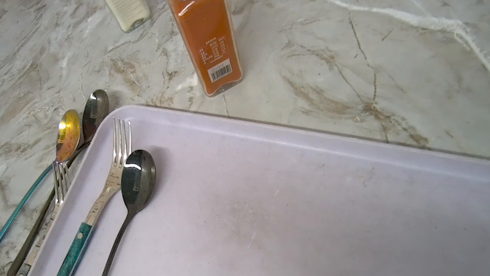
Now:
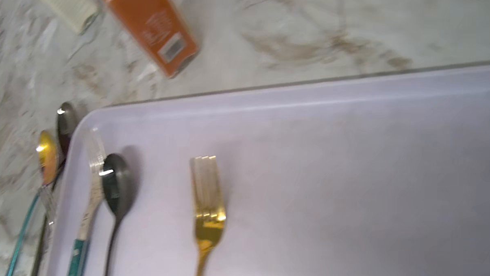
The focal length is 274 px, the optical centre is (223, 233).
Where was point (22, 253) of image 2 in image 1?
[16, 223]
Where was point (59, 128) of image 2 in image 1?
[87, 112]
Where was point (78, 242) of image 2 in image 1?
[84, 226]
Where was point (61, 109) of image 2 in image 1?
[93, 95]
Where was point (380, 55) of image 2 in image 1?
[403, 128]
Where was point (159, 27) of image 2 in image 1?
[215, 49]
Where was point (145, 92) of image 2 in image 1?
[181, 102]
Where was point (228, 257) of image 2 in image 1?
[235, 275]
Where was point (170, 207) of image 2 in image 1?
[188, 214]
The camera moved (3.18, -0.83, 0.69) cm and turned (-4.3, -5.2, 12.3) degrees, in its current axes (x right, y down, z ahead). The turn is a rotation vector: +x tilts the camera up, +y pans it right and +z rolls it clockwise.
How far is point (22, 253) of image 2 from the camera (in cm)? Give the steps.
Same point in image 1: (16, 223)
Lens distortion: small
Without the rotation = (16, 223) rotated by (4.3, 5.2, -12.3) degrees = (53, 243)
Shift in x = 53 − 22 = 31 px
Pixels from centre = 53 − 223 = -170 px
Depth = (focal length × move right − pixels from centre × move ahead) / shift = (274 × 3.18 − (-170) × 0.69) / 31 = (871.32 − (-117.3)) / 31 = 988.62 / 31 = 31.9 cm
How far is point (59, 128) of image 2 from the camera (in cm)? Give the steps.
Same point in image 1: (87, 112)
Lens distortion: small, but non-square pixels can throw off triangulation
Depth ≈ 30.0 cm
